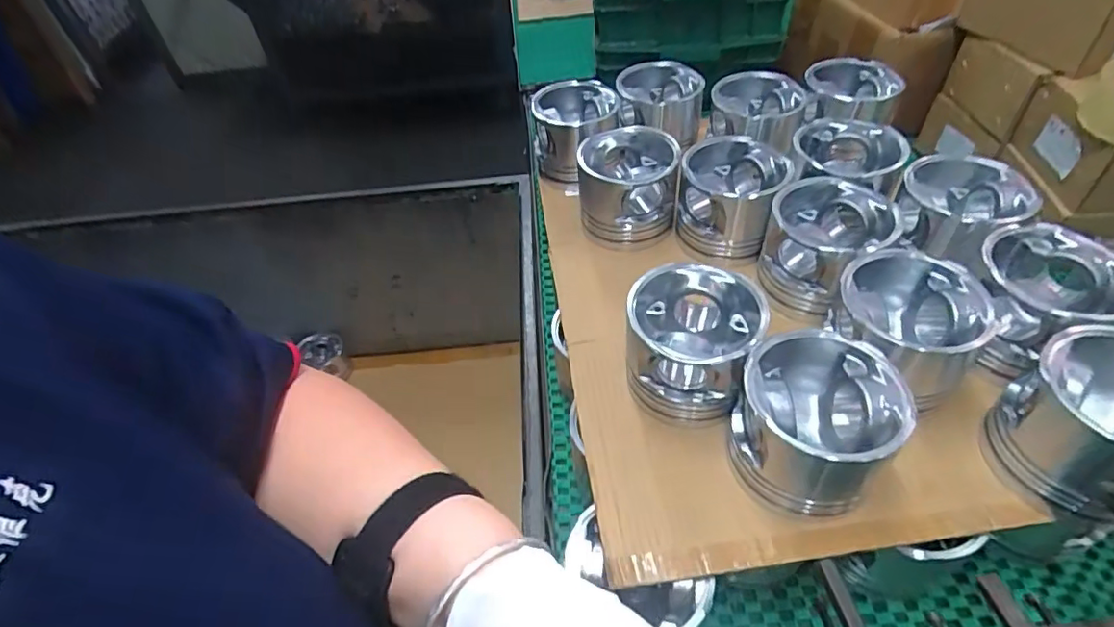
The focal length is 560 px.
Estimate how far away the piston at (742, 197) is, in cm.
63.1
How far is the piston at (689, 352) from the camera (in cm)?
48.5
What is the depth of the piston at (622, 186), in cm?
64.6
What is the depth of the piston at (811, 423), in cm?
42.6
